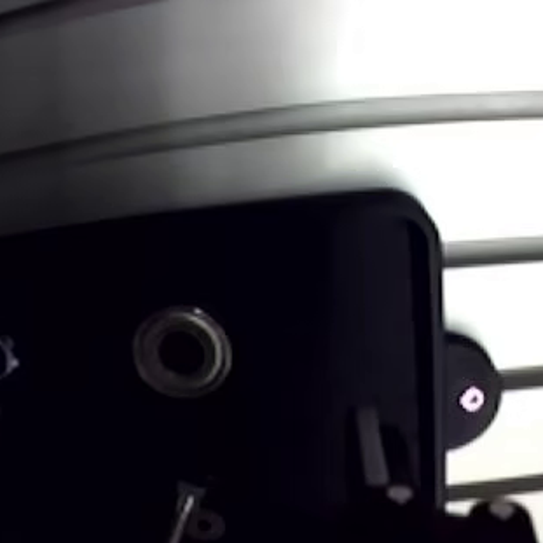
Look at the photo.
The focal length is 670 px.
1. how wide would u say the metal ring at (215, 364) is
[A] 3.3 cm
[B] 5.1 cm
A
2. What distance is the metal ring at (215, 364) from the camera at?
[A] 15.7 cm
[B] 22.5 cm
B
